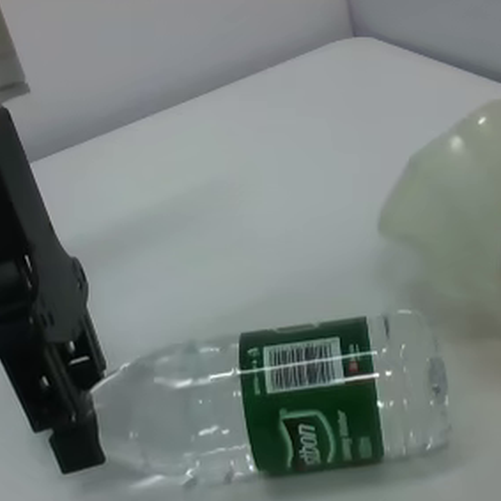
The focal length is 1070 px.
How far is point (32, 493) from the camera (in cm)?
50.1
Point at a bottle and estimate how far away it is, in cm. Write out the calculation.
Position in the image: (335, 393)
Endpoints: (99, 427), (445, 379)
Size in pixels = √((445 − 99)² + (427 − 379)²) = 349 px
Real size ≈ 14.6 cm
Distance = focal length × real size / size in pixels = 1070 × 14.6 / 349 = 44.8 cm
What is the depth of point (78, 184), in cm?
79.8
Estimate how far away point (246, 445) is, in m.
0.439
